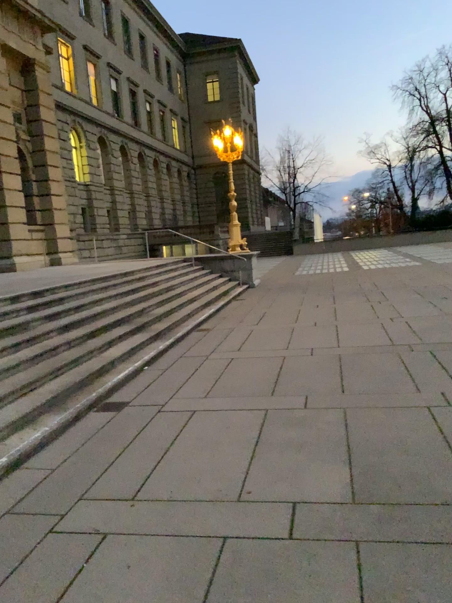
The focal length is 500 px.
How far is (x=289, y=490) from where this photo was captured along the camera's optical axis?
335 cm

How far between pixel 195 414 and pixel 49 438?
4.45 ft

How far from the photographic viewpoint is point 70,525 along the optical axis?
315 centimetres

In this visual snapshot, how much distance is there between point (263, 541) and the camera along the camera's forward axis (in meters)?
2.81

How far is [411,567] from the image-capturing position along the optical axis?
249 cm

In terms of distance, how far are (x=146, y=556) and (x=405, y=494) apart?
5.33 ft

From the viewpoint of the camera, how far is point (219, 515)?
3.12 metres

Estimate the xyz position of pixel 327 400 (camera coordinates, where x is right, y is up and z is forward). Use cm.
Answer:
(100, -104, 492)

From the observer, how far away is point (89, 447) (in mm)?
4332

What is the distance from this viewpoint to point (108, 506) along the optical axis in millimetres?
3342

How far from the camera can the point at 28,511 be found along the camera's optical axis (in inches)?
133

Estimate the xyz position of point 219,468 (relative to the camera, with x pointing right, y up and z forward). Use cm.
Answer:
(-4, -130, 374)

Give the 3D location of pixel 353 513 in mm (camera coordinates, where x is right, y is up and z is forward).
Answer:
(768, -1309, 3002)

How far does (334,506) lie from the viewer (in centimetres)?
310
